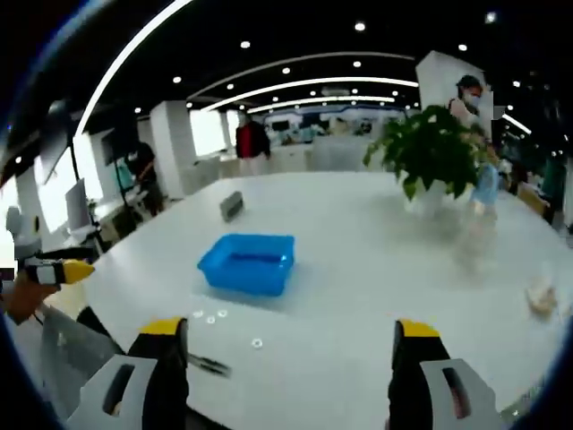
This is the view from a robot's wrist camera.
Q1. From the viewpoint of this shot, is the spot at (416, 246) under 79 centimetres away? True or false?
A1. true

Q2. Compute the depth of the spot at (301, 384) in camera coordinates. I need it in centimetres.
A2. 17.1 centimetres

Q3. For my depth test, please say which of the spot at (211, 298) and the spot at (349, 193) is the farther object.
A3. the spot at (349, 193)

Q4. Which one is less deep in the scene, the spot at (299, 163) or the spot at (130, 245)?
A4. the spot at (130, 245)

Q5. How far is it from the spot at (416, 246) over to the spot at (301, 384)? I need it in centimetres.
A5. 36.8 centimetres

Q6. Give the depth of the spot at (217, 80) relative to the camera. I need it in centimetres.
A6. 291.1 centimetres

